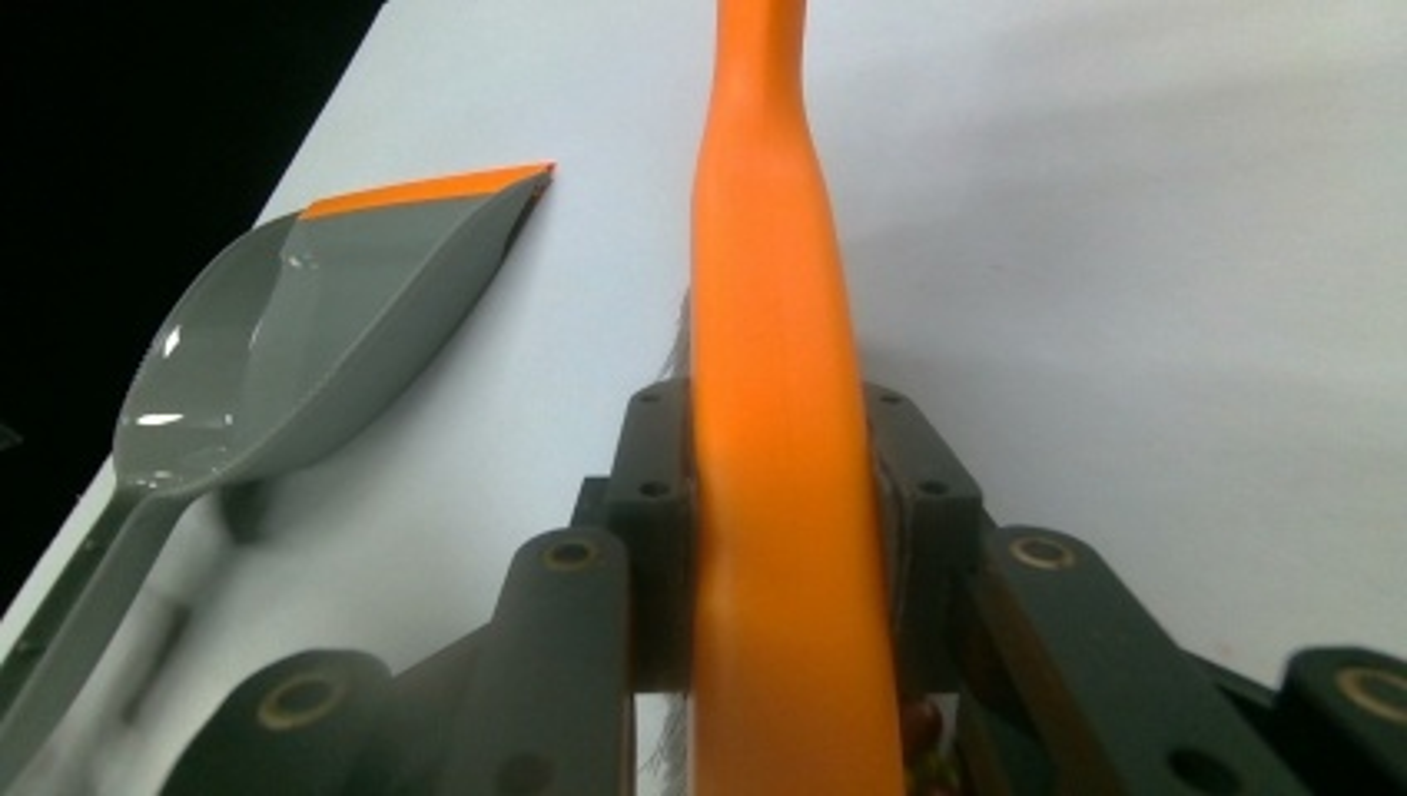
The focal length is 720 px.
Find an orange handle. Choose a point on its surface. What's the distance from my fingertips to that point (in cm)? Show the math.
Where the fingertips would meet: at (758, 451), depth ≈ 11.2 cm
Orange handle: at (794, 734), depth ≈ 6.8 cm
Forward = object depth − fingertip depth = 6.8 − 11.2 = -4.4 cm
Right of the fingertips ≈ 0.0 cm
Down from the fingertips ≈ 2.3 cm
Straight-line distance = √(forward² + right² + down²) = √((-4.4)² + 0.0² + 2.3²) = 5.0 cm
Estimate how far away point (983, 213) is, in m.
0.147
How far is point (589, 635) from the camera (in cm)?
5.9
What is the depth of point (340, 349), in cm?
27.3
